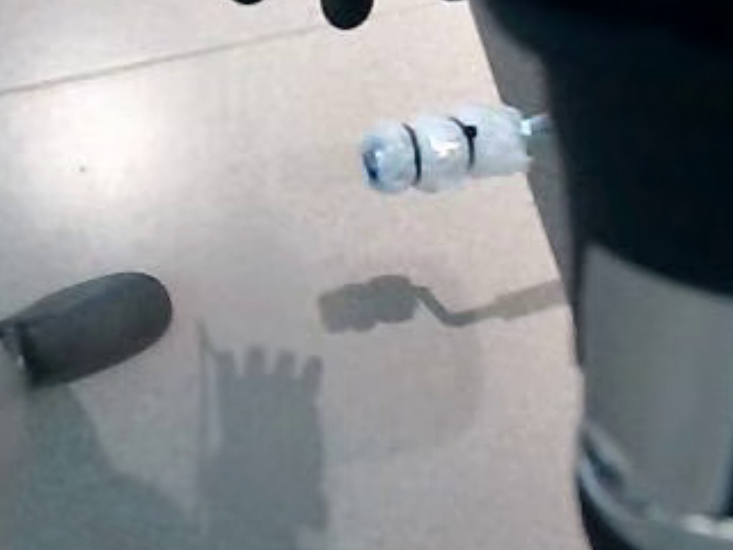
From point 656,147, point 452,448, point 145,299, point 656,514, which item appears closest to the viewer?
point 656,147

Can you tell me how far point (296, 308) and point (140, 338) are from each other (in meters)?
0.13

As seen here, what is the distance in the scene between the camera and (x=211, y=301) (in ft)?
1.93

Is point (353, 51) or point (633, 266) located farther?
point (353, 51)

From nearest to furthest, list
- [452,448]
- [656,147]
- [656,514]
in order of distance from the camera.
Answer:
1. [656,147]
2. [656,514]
3. [452,448]

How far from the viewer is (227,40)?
0.61 m

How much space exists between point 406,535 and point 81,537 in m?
0.26

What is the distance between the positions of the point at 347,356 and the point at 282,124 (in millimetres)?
209

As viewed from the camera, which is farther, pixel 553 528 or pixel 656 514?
pixel 553 528

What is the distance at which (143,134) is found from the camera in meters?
0.59

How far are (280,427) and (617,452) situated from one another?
510 millimetres

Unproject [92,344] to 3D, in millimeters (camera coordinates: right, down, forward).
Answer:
(-209, 53, 539)

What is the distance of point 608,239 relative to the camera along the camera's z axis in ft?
0.28

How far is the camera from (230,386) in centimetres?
58.8

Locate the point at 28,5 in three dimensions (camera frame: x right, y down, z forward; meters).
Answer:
(-0.283, -0.226, 0.572)

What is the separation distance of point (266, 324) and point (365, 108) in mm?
212

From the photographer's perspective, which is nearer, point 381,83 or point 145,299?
point 145,299

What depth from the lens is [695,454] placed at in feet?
0.33

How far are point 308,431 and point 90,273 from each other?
0.22m

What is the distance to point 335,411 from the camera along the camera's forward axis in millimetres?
608

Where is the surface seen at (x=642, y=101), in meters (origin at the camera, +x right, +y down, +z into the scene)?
(0.027, -0.017, 0.072)

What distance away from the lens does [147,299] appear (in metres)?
0.56

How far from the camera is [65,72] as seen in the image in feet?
1.89
